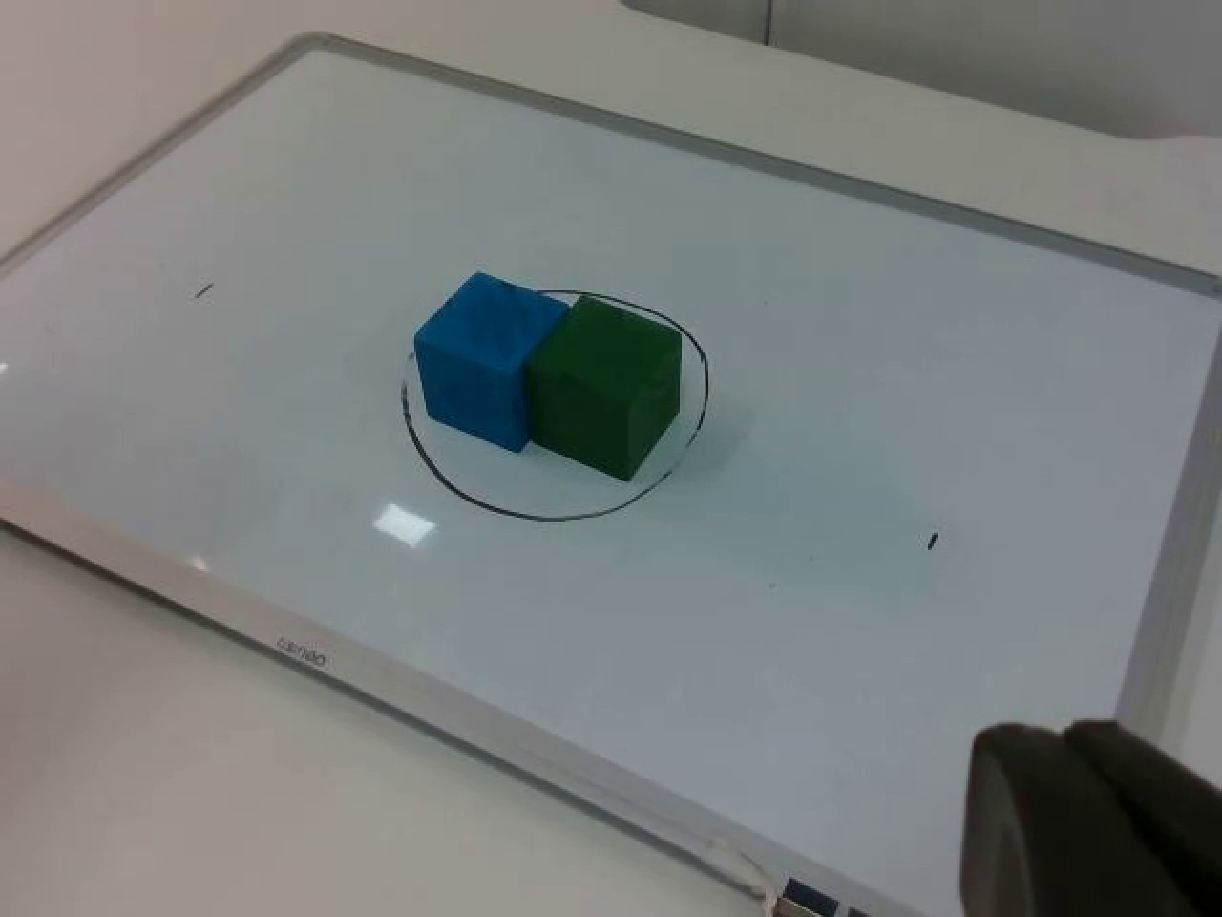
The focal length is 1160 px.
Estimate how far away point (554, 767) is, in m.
0.415
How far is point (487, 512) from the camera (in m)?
0.493
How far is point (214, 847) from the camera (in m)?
0.401
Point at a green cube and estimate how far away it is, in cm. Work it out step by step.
Pixel: (608, 392)
Edge pixels: (574, 458), (634, 314)
Span in the image = sqrt((634 - 574)**2 + (458 - 314)**2) = 156 px
True span ~ 6.7 cm
Depth = focal length * true span / span in the image = 1160 * 6.7 / 156 = 49.8 cm
